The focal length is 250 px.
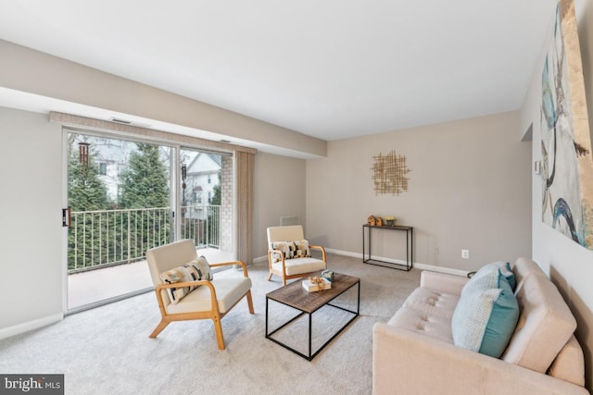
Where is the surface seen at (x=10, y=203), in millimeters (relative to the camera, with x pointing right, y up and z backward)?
(-2561, -50, -2209)

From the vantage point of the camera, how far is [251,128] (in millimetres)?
3611

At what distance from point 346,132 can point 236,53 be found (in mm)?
2922

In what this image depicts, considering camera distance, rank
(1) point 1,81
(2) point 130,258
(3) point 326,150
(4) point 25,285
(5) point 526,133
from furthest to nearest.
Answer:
(3) point 326,150, (2) point 130,258, (5) point 526,133, (4) point 25,285, (1) point 1,81

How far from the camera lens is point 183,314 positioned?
6.80 feet

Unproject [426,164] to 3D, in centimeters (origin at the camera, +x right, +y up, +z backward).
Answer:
(215, 55, -407)

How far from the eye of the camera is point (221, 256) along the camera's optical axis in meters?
4.51

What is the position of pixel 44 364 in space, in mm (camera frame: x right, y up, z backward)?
(-1904, -1258, -1859)

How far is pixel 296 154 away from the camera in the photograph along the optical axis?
4.93 meters

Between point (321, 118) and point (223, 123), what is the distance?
1.42 meters

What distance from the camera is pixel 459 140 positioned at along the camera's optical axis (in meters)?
3.78

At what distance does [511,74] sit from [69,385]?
4.38 meters

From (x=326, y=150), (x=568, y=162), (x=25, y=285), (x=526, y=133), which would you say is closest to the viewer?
(x=568, y=162)

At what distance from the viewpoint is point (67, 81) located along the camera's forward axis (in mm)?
2068

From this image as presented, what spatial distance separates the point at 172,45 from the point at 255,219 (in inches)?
122

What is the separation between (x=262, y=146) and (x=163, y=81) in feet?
5.98

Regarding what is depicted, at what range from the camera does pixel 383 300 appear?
9.61 ft

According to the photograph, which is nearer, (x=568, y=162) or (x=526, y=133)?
(x=568, y=162)

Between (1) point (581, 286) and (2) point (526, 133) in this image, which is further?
(2) point (526, 133)

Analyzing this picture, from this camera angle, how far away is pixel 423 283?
2.29 meters

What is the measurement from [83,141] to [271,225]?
3.04 m

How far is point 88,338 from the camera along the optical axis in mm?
2184

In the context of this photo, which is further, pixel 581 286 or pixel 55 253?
pixel 55 253
